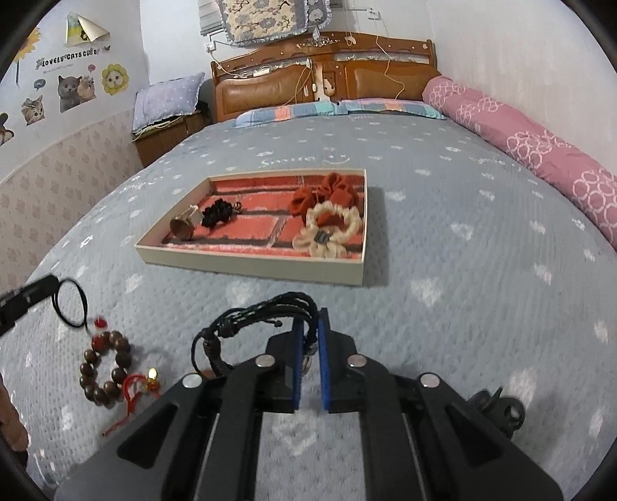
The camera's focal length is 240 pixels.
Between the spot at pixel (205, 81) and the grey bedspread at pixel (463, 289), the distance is 2205 mm.
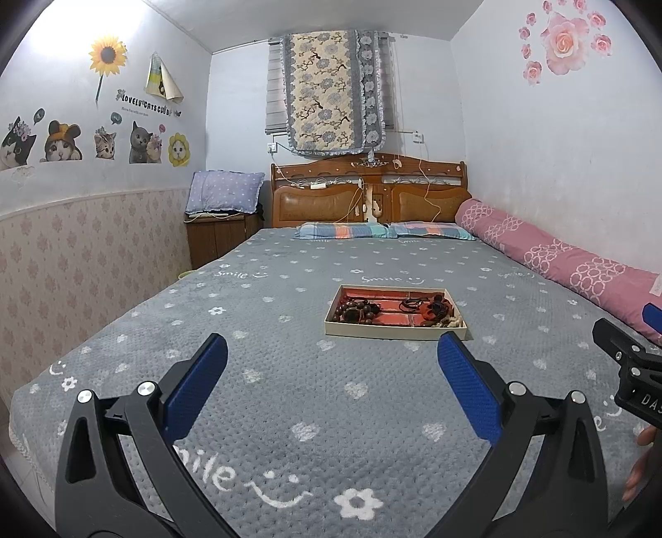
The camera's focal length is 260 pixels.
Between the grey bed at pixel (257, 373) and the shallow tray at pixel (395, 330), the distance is 306 mm.
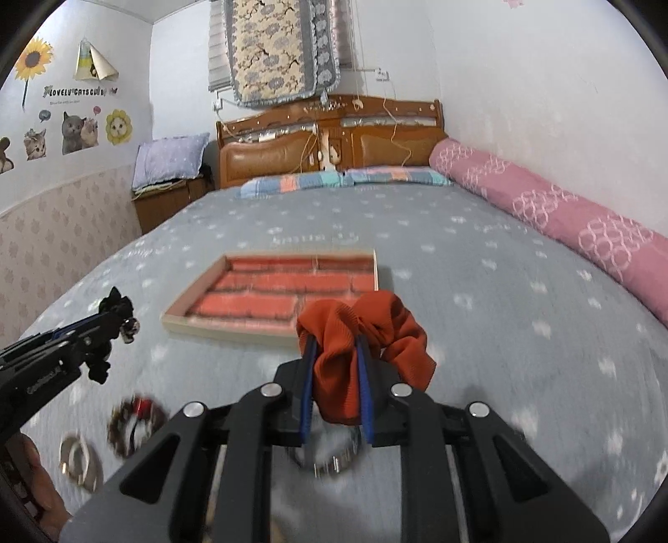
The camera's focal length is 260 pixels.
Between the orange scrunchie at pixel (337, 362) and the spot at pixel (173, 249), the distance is 814 mm.
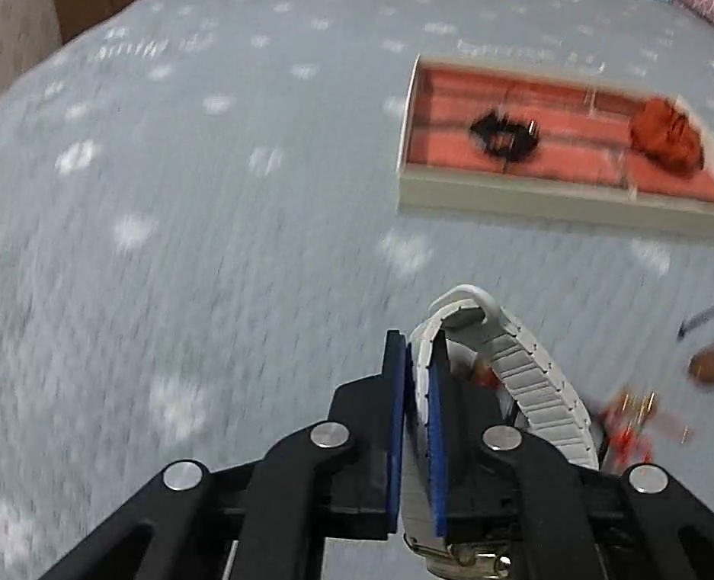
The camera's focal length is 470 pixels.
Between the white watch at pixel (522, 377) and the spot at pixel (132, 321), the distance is 236 mm.
